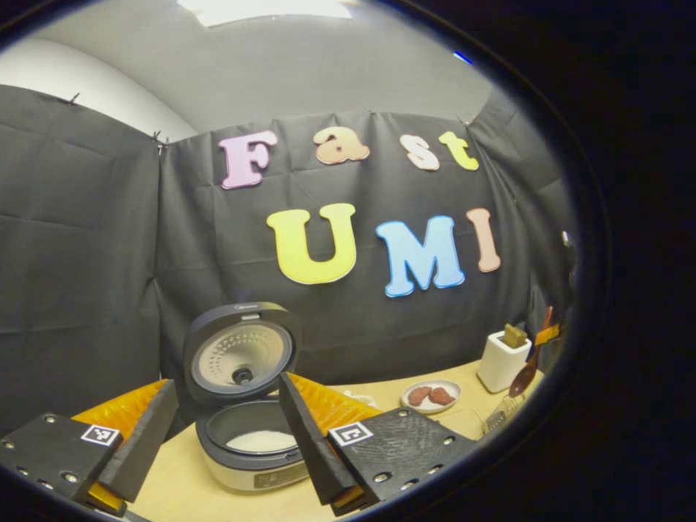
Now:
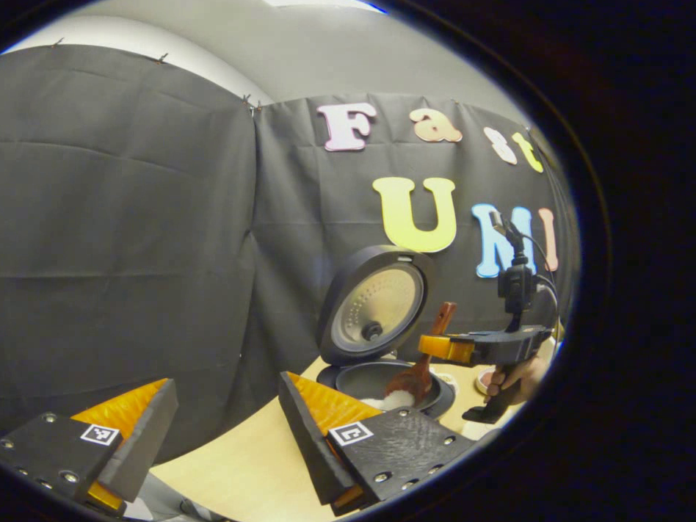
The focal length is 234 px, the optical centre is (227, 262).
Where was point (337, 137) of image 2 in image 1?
[234, 173]
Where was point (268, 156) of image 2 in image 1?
[169, 200]
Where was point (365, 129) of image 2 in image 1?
[264, 161]
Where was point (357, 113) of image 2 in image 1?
[257, 143]
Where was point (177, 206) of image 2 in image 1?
[76, 262]
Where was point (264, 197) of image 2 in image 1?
[164, 242]
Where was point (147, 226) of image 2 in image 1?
[50, 284]
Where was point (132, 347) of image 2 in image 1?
[55, 393]
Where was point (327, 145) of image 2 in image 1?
[224, 183]
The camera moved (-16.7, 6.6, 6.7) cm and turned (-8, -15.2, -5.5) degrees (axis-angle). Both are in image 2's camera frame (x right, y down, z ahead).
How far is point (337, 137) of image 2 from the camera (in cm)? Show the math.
Match in image 1: (234, 173)
Lens distortion: too large to triangulate
Estimated depth: about 90.0 cm
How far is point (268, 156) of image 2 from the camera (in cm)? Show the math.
Match in image 1: (169, 200)
Lens distortion: too large to triangulate
Estimated depth: about 109.3 cm
